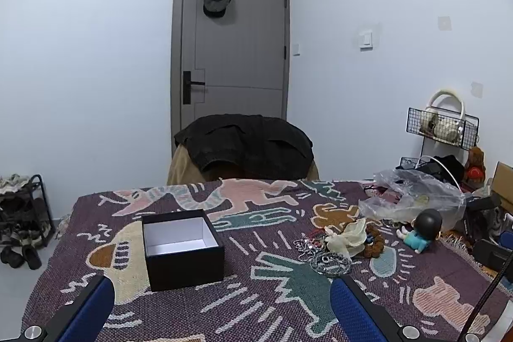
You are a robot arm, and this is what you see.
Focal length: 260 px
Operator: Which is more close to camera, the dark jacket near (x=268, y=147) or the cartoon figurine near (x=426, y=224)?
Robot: cartoon figurine
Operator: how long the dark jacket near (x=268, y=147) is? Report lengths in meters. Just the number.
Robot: 0.489
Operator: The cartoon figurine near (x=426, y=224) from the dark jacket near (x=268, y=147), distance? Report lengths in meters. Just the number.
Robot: 0.588
